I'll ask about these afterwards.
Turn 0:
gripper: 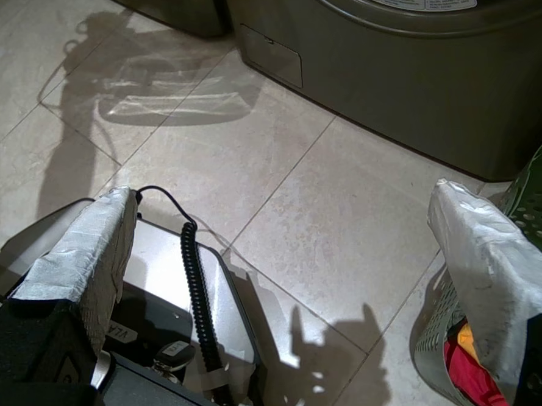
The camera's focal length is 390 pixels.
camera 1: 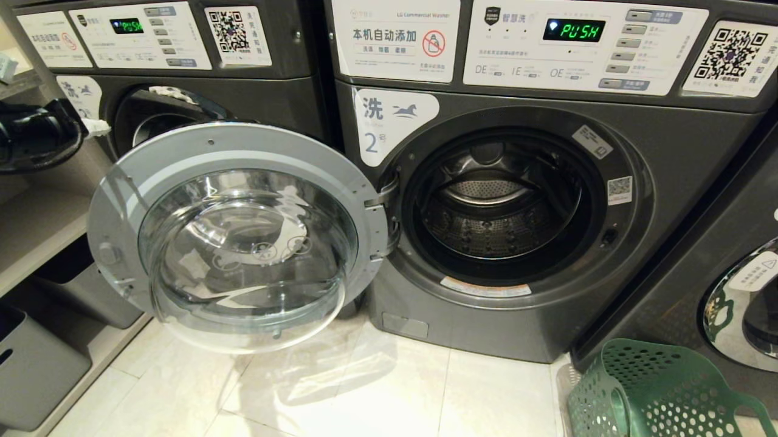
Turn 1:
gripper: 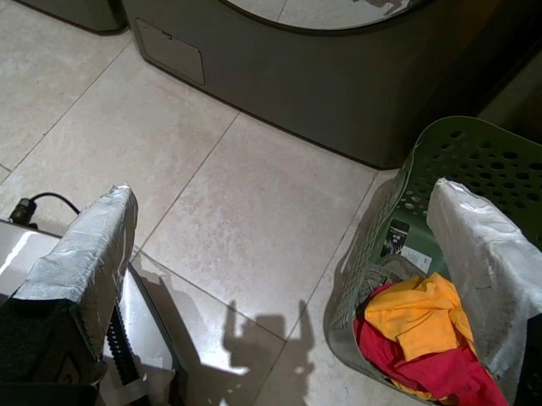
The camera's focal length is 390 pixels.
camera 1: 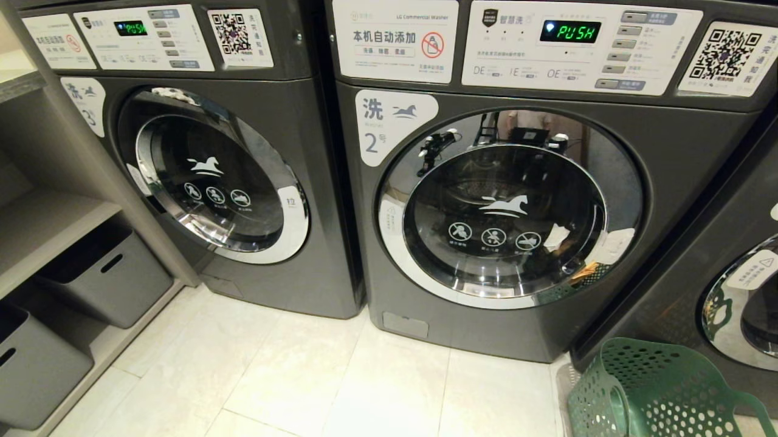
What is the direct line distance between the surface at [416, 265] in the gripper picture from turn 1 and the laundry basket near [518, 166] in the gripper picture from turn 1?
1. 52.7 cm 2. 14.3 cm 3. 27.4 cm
3. 27.4 cm
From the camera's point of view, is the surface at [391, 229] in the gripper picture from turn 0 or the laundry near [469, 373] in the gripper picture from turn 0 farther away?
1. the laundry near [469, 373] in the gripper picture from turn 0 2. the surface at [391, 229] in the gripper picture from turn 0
2. the surface at [391, 229] in the gripper picture from turn 0
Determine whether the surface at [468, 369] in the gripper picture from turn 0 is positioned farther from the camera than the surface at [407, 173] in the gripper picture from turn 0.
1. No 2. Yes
1. No
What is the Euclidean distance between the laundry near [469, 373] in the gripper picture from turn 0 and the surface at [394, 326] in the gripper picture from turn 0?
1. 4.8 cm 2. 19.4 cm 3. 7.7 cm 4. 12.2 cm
2. 19.4 cm
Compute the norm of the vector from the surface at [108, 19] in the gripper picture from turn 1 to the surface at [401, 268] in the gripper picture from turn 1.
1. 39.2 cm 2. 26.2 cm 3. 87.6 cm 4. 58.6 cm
3. 87.6 cm
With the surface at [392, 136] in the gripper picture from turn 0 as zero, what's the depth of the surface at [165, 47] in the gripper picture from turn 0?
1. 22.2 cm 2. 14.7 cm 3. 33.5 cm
1. 22.2 cm
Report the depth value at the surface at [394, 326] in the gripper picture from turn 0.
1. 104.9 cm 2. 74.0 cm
2. 74.0 cm
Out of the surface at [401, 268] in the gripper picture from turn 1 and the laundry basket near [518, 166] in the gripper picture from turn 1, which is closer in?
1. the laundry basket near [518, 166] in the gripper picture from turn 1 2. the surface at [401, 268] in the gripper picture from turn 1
1. the laundry basket near [518, 166] in the gripper picture from turn 1
